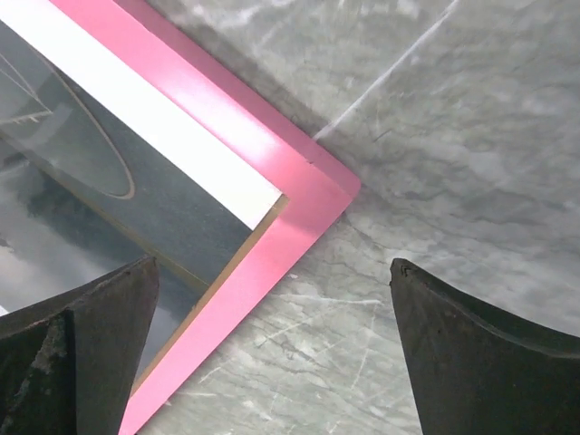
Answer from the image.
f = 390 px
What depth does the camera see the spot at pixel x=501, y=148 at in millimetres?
Around 153 mm.
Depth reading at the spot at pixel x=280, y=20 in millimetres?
Around 160 mm.
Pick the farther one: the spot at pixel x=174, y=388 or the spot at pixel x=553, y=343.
The spot at pixel x=174, y=388.
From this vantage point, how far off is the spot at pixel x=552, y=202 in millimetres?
Around 155 mm.
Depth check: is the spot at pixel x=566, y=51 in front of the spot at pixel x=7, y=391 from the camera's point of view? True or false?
False.
